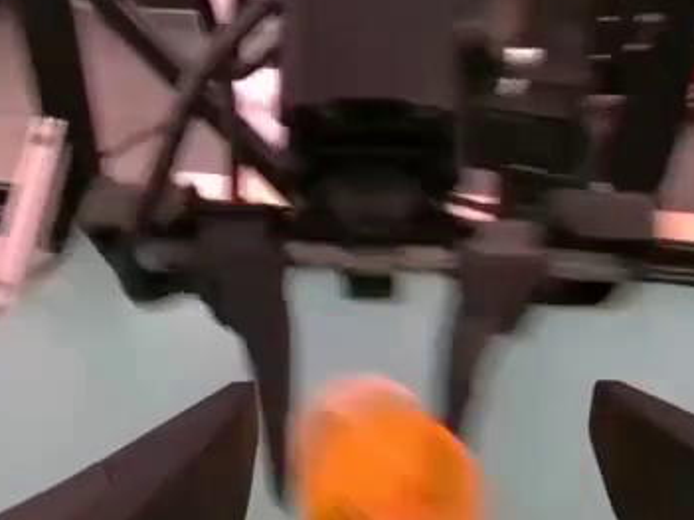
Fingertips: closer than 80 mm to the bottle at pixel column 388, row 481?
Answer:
Yep
